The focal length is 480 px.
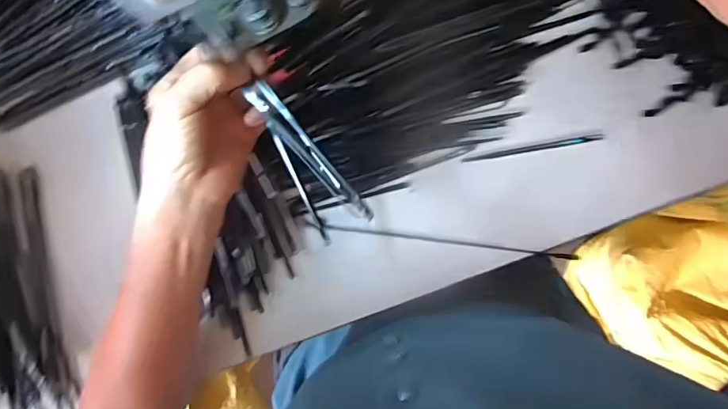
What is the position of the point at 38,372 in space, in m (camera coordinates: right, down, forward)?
(-0.252, 0.130, 0.355)

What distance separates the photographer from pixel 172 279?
0.284m

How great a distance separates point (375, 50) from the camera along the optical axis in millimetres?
357

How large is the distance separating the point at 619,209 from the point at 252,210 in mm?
265

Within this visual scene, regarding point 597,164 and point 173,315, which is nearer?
point 173,315

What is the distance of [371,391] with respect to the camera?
29.0cm

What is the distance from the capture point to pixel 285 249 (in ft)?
1.188

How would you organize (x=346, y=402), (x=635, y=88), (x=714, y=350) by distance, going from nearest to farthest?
1. (x=346, y=402)
2. (x=635, y=88)
3. (x=714, y=350)

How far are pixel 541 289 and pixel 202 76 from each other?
0.351 meters

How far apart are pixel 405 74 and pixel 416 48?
0.021 meters

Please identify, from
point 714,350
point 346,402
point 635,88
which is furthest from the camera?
point 714,350

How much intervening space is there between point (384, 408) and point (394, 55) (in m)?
0.242

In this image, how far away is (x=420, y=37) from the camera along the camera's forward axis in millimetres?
357

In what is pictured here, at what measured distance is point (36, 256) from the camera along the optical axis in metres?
0.374

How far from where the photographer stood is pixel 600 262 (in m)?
0.966

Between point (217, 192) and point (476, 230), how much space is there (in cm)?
18.8

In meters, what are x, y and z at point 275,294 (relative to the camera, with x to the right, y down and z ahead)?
(-0.068, 0.069, 0.365)

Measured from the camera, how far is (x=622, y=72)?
346 mm

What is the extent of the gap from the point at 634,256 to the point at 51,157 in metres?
0.838

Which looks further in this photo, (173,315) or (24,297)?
(24,297)

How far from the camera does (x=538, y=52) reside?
1.168 ft

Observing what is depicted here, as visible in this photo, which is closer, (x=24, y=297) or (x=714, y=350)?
(x=24, y=297)

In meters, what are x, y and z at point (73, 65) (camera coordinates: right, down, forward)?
(-0.231, -0.111, 0.364)
